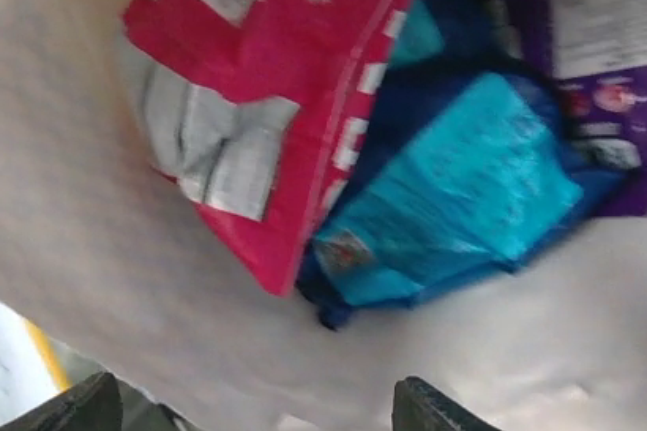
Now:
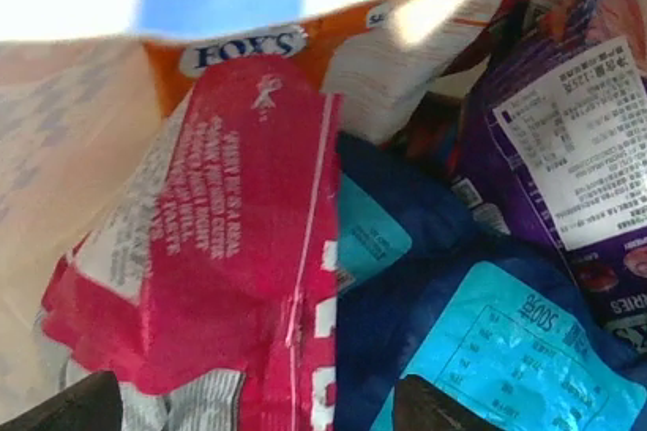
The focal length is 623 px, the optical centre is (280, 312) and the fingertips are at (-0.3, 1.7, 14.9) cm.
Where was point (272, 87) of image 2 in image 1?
out of view
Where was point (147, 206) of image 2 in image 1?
out of view
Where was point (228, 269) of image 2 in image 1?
[315, 15]
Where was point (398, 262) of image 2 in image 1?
[425, 59]
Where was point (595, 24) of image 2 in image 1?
out of view
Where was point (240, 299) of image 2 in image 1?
[315, 43]
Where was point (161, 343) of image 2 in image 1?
[246, 67]
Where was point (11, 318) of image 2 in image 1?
[74, 26]
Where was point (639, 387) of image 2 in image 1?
[577, 190]
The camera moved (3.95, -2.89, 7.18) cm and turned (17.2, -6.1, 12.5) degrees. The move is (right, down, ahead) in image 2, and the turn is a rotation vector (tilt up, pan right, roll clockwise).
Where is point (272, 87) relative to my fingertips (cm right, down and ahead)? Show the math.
Same point in image 1: out of view, so can't triangulate
Estimated depth ~ 18.7 cm
Right of the camera = (x - centre x) * depth / focal length = (272 - 280) * 18.7 / 623 = -0.2 cm
Down from the camera = (y - centre y) * depth / focal length = (87 - 312) * 18.7 / 623 = -6.8 cm
From the fingertips = (right, down, depth) - fingertips = (-0.2, -6.8, 18.7) - (-0.3, 1.7, 14.9) = (0.1, -8.5, 3.8) cm
Would closing now pinch that exact spot? no
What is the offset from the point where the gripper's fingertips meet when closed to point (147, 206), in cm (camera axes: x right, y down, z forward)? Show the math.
Same point in image 1: out of view, so can't triangulate
Estimated depth ~ 19.4 cm
Right of the camera = (x - centre x) * depth / focal length = (147 - 280) * 19.4 / 623 = -4.1 cm
Down from the camera = (y - centre y) * depth / focal length = (206 - 312) * 19.4 / 623 = -3.3 cm
From the fingertips = (right, down, depth) - fingertips = (-4.1, -3.3, 19.4) - (-0.3, 1.7, 14.9) = (-3.8, -5.0, 4.5) cm
Would closing now pinch that exact spot? no
